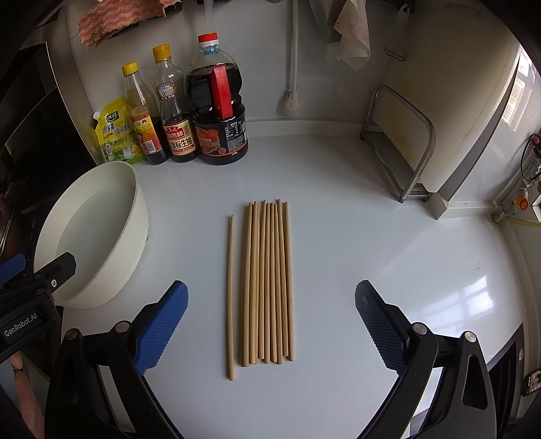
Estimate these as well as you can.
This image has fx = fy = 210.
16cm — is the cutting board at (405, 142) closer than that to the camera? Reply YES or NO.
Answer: NO.
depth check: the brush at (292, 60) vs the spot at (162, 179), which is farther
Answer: spot at (162, 179)
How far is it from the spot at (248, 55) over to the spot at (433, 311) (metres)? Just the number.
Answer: 0.561
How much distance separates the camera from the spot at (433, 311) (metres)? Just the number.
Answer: 0.234
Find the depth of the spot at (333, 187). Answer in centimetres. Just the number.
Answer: 36.6
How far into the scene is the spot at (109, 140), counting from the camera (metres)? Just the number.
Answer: 0.358
